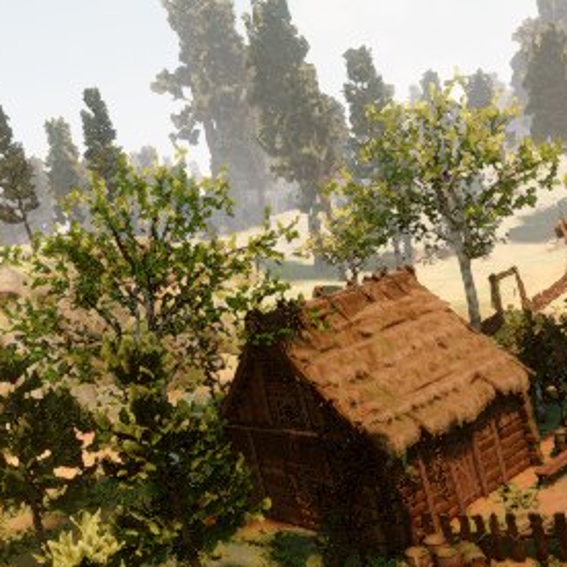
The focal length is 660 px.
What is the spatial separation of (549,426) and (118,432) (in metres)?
20.9

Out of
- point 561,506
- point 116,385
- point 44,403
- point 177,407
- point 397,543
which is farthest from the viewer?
point 116,385

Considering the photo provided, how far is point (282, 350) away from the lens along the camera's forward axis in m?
22.3

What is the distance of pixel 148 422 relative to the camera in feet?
56.6

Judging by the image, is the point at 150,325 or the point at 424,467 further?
the point at 150,325

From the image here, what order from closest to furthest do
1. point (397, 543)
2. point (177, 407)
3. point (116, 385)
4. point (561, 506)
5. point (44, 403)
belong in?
1. point (177, 407)
2. point (397, 543)
3. point (561, 506)
4. point (44, 403)
5. point (116, 385)

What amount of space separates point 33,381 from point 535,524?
17594 mm

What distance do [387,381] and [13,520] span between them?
20.4 meters

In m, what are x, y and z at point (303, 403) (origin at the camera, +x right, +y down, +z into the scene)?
(0.53, 4.18, 22.73)

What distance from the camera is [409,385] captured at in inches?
903

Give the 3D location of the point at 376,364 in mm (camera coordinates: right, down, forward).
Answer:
(3061, 2863, 23237)

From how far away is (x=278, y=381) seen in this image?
23764 millimetres

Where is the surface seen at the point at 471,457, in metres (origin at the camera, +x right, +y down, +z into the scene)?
(6.29, 6.05, 23.58)

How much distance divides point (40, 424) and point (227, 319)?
107 ft

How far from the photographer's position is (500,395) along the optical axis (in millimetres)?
23849

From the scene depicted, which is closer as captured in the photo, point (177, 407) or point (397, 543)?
point (177, 407)

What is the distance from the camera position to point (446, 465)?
22410 millimetres

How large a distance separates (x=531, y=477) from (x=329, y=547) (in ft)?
28.9

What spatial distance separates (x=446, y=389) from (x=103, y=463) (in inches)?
483

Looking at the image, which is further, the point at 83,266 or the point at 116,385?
the point at 116,385

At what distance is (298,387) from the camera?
74.5ft

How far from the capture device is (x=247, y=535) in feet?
79.3

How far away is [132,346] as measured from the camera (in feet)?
54.9
